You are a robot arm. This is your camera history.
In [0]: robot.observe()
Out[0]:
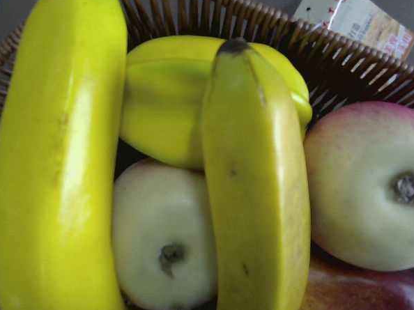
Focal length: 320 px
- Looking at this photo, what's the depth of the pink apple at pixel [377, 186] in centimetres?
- about 13.2 centimeters
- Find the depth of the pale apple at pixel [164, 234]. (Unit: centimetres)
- about 13.8 centimeters
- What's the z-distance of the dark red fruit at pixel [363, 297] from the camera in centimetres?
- about 15.5 centimeters
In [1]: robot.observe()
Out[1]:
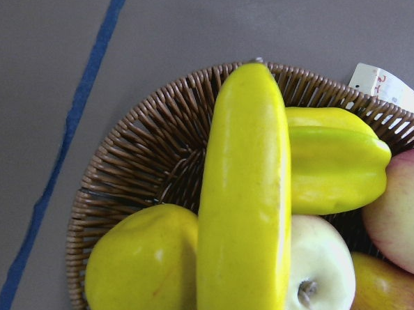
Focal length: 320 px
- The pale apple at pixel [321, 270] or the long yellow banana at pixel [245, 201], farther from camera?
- the pale apple
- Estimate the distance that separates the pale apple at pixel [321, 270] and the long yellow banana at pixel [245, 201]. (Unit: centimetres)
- about 7.2 centimeters
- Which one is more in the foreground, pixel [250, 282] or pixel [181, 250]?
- pixel [250, 282]
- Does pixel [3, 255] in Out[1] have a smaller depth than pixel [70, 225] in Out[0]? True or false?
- false
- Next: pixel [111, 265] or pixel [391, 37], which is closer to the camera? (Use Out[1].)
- pixel [111, 265]
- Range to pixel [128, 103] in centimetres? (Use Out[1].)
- about 24.0 centimeters
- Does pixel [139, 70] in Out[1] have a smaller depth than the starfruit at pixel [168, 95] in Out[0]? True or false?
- false
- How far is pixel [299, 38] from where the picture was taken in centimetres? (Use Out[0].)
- about 16.0 centimeters
